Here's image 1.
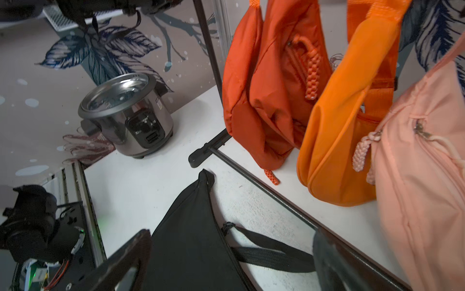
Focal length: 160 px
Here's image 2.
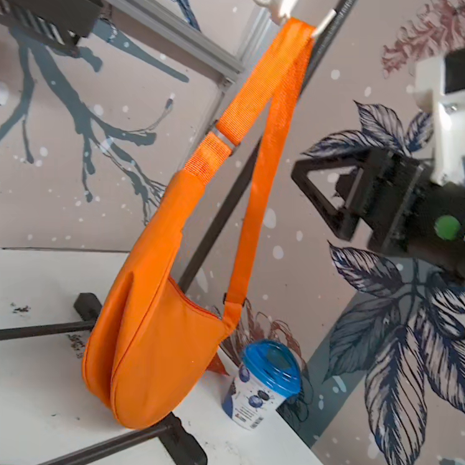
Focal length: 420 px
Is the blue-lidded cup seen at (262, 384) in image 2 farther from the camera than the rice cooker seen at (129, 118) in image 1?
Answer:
yes
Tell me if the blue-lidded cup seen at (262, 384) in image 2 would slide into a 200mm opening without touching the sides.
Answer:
yes
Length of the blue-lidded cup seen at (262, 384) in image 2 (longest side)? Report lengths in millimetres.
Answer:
133
